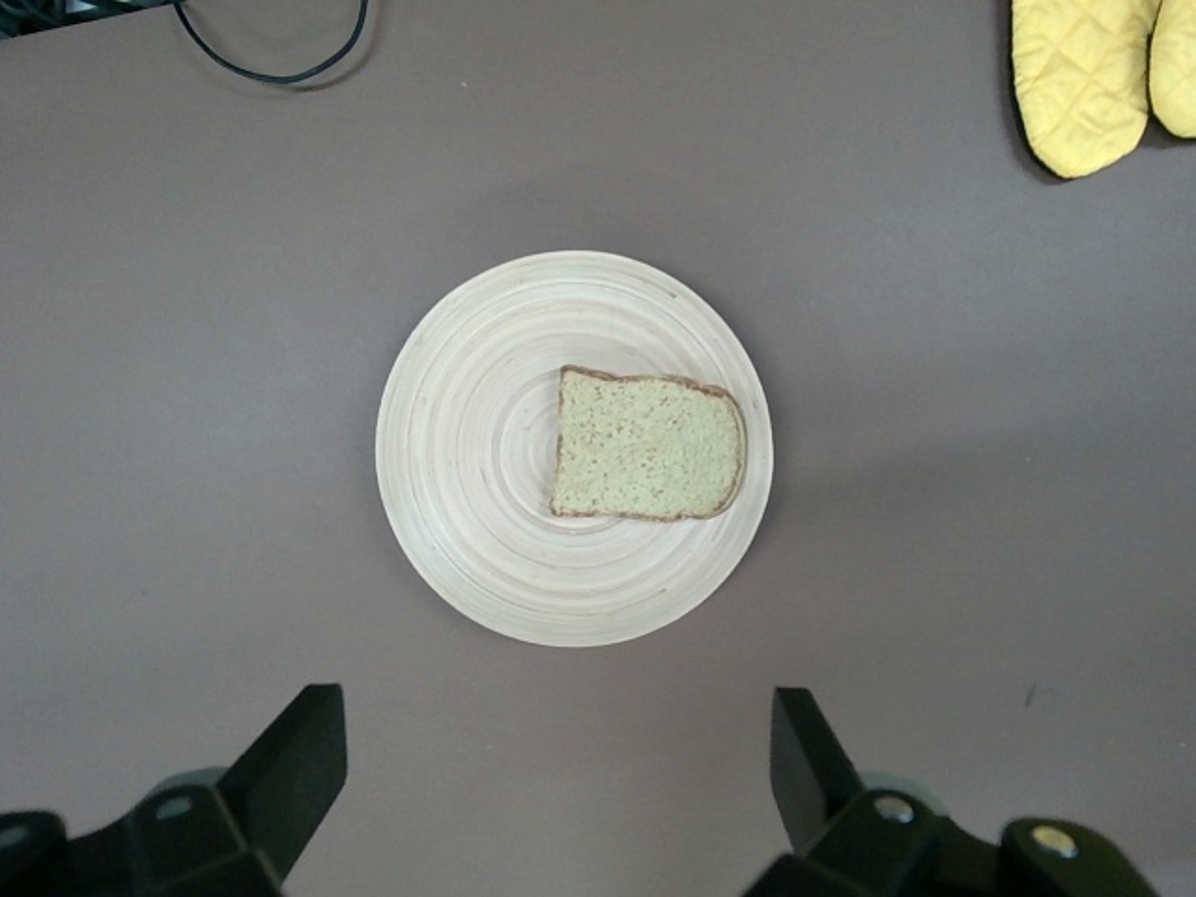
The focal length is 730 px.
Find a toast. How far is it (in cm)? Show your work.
Pixel: (649, 447)
Endpoints: (557, 441), (747, 455)
Size in the image = sqrt((747 - 557)**2 + (455 - 441)**2) = 191 px
Real size ~ 14.5 cm
Depth = focal length * real size / size in the image = 730 * 14.5 / 191 = 55.4 cm
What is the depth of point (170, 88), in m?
0.566
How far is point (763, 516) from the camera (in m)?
0.600
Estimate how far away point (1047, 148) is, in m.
0.557
